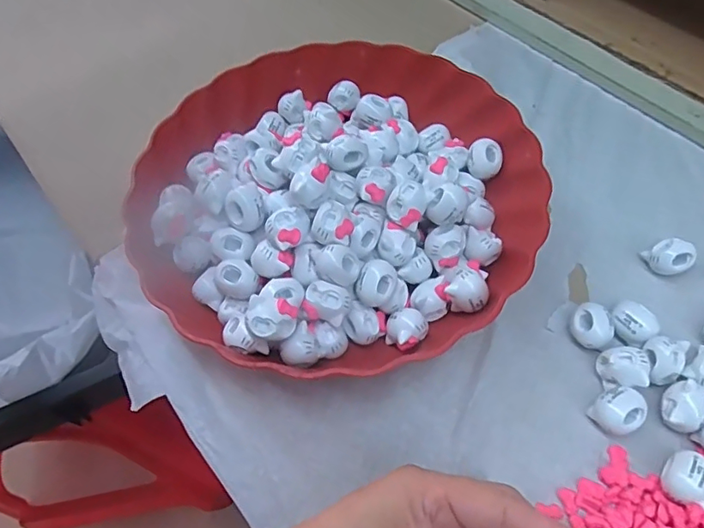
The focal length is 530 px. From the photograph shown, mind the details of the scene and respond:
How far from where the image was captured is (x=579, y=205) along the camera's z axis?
13.99 inches

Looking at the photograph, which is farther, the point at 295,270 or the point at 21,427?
the point at 21,427

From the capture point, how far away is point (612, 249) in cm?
33.7

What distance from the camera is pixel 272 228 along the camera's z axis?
28.8cm

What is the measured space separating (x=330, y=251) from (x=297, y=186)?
0.128ft

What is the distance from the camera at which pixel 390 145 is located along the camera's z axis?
0.348 m

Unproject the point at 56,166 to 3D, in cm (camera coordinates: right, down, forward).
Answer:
(-26.2, -8.7, 47.1)

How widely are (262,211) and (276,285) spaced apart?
0.044 m

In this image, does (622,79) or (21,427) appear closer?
(622,79)

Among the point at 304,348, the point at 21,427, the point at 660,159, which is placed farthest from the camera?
the point at 21,427

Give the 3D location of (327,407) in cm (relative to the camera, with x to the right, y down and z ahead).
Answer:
(-1.3, 7.7, 28.5)

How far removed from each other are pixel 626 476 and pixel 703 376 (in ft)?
0.216

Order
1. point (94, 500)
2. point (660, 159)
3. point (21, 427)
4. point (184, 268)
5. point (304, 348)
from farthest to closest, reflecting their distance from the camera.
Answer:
point (94, 500) > point (21, 427) > point (660, 159) > point (184, 268) > point (304, 348)

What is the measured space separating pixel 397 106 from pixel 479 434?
0.754 ft

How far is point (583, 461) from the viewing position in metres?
0.272

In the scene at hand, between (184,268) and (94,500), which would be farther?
(94,500)

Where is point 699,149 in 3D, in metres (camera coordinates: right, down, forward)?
(0.246, -0.081, 0.376)

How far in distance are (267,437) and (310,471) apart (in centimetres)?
2.9

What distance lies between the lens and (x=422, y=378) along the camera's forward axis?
0.953 ft

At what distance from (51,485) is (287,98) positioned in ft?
3.162

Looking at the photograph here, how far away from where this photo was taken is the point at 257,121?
0.387 m

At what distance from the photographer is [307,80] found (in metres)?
0.393

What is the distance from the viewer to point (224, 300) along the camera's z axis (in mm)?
310
